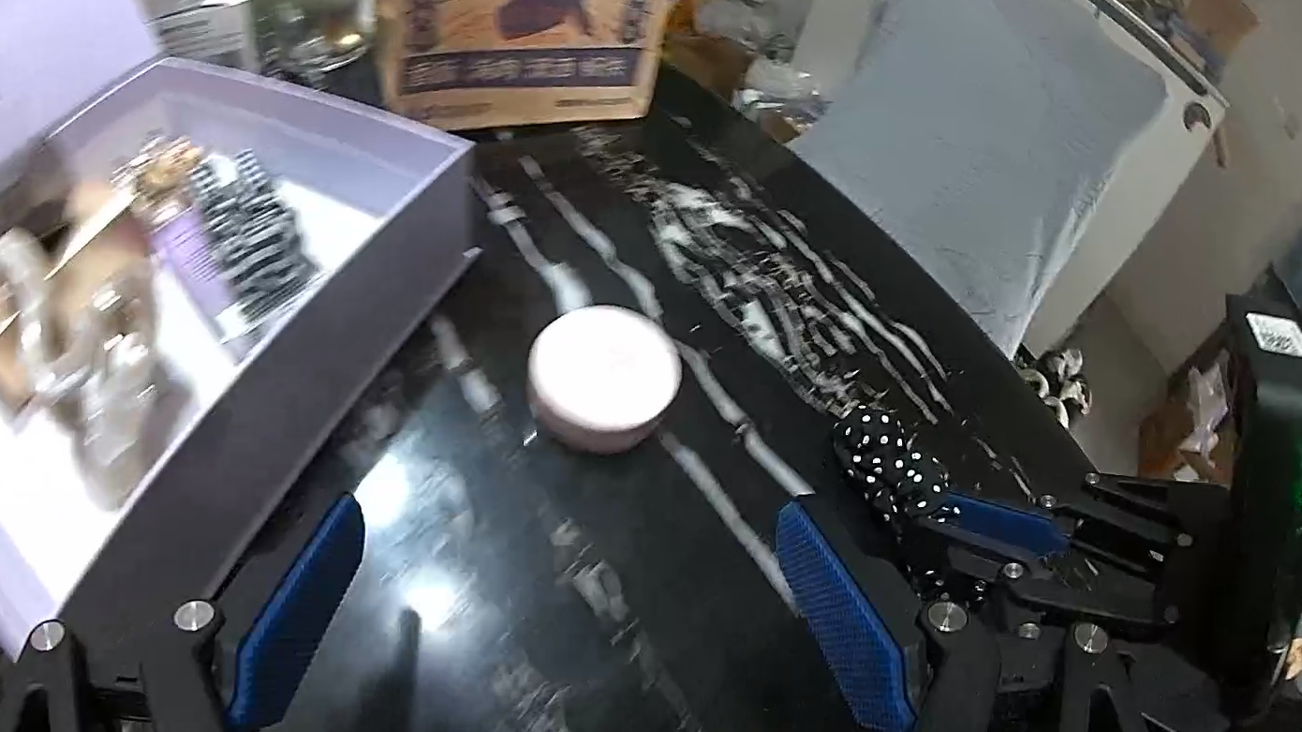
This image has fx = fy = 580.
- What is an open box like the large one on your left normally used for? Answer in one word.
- Storage
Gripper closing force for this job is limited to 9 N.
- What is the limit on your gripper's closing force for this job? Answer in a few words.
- 9 N
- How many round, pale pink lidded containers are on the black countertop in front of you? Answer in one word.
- One
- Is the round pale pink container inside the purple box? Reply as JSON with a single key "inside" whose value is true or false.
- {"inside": false}
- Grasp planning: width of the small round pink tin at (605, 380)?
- approximately 5 cm
